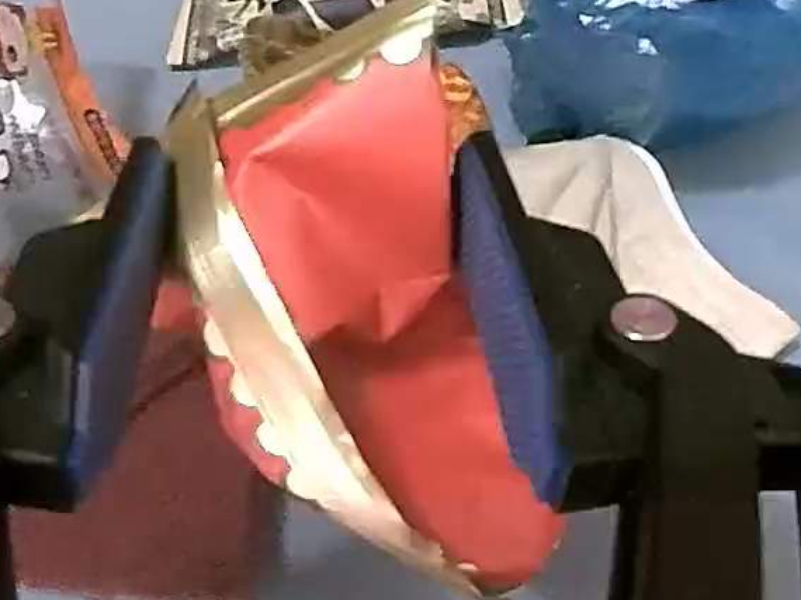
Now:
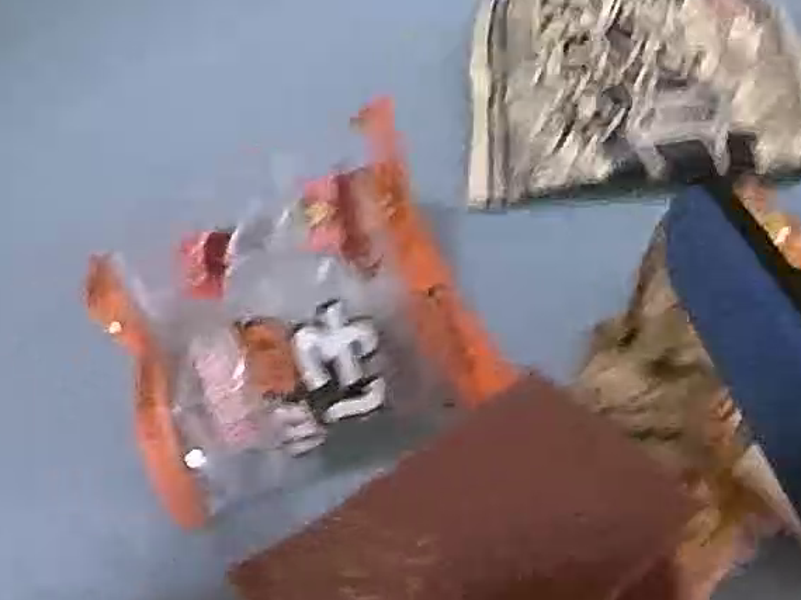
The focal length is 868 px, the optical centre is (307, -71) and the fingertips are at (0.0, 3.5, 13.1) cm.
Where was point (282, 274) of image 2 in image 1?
out of view
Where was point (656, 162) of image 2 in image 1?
[320, 14]
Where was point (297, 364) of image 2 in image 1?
out of view
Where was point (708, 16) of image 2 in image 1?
out of view
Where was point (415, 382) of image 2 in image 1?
[54, 171]
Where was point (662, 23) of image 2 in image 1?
out of view
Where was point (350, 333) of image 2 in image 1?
out of view
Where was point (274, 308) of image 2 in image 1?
out of view
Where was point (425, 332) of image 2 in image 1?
[77, 140]
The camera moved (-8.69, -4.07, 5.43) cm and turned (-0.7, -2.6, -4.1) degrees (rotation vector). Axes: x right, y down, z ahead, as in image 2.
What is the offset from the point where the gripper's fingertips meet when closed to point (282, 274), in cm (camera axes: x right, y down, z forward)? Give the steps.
Match in image 1: out of view, so can't triangulate
Depth ≈ 16.4 cm
Right of the camera ≈ -0.5 cm
Down from the camera ≈ 6.9 cm
From the fingertips = (right, down, depth) − fingertips = (-0.5, 6.9, 16.4) − (0.0, 3.5, 13.1) = (-0.5, 3.4, 3.3) cm
If I closed now, would that point be between the fingertips? no
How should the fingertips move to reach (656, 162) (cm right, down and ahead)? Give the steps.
Match in image 1: (320, 14)
Lens distortion: too large to triangulate
Depth ≈ 23.4 cm
Right of the camera ≈ 10.3 cm
Down from the camera ≈ 6.9 cm
From the fingertips = (right, down, depth) − fingertips = (10.3, 6.9, 23.4) − (0.0, 3.5, 13.1) = (10.3, 3.4, 10.3) cm
If I closed now, would that point be between the fingertips? no
